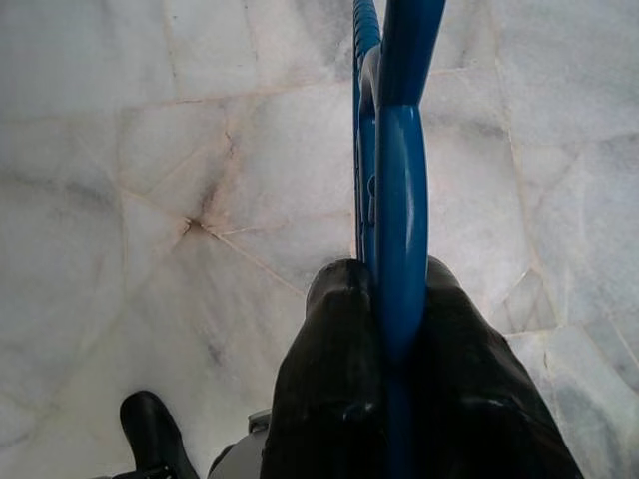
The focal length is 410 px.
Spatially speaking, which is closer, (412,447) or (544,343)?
(412,447)

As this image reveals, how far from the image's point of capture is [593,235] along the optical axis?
0.69 metres

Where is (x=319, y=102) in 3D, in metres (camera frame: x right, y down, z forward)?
(0.000, -0.232, 0.698)

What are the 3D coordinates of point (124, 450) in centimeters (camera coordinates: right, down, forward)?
(-30.8, 34.1, 62.8)

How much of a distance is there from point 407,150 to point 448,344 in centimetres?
3.2

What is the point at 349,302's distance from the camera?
67mm

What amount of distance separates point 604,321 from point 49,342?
3.022 ft

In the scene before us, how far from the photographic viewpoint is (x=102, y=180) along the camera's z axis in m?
0.68

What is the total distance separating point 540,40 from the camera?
0.73m

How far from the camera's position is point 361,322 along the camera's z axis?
2.48 inches

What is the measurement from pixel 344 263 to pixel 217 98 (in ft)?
2.24

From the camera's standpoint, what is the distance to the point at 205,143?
68.7cm

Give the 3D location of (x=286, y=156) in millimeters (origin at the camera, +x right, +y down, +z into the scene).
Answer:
(-56, -134, 681)

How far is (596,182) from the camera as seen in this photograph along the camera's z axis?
699 millimetres

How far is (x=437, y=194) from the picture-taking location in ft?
2.29

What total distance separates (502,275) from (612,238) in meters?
0.21

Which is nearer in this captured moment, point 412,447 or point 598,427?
point 412,447

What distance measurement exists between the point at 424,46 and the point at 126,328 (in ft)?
2.26

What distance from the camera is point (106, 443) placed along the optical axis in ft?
2.04

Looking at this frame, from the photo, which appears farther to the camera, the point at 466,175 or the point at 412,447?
the point at 466,175

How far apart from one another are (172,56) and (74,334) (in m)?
0.50
